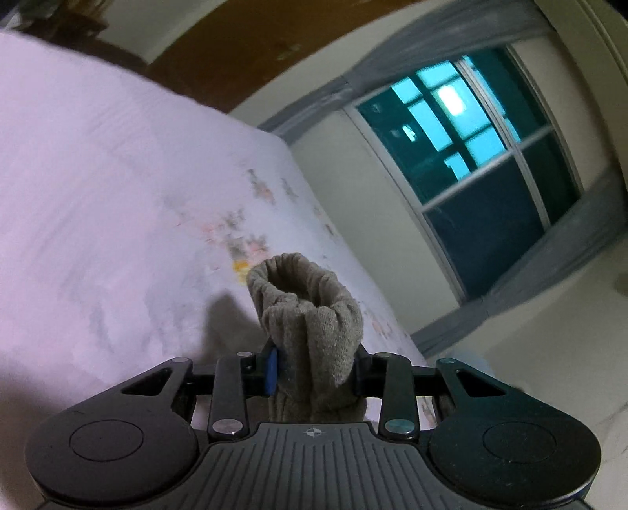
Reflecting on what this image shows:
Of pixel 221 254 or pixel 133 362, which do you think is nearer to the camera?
pixel 133 362

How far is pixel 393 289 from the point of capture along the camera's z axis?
1886 millimetres

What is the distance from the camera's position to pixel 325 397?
124 mm

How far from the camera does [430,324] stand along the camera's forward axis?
196.9 cm

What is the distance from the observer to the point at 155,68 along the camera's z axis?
1.453 m

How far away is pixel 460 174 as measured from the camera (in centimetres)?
170.7

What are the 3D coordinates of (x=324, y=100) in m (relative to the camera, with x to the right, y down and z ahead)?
(0.071, -0.944, 1.410)

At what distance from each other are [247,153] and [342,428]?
65.7 centimetres

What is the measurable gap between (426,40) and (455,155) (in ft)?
2.592

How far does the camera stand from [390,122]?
5.398 feet

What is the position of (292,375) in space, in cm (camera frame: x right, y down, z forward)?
(-0.9, 4.6, 12.9)

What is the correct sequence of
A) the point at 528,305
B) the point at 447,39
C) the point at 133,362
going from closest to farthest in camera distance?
the point at 133,362 → the point at 447,39 → the point at 528,305

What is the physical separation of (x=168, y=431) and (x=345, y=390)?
3.34 inches

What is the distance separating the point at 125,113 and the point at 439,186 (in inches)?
73.69

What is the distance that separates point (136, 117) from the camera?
0.260 meters

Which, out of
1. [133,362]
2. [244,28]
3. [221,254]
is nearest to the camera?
[133,362]

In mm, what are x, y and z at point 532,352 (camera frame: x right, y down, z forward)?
(1574, 568, 1619)

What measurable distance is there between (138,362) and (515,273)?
7.197ft

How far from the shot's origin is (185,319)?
210mm

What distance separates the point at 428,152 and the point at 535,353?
1589 mm

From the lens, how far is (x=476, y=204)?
175.1cm

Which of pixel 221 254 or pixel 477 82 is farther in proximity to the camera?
pixel 477 82

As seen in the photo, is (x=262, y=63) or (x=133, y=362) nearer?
(x=133, y=362)
